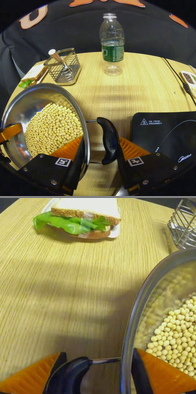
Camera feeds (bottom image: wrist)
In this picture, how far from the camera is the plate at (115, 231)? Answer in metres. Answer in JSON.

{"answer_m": 0.236}

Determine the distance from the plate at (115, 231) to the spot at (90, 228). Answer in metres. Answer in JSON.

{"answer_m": 0.050}

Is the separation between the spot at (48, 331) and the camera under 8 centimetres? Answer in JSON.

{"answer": false}

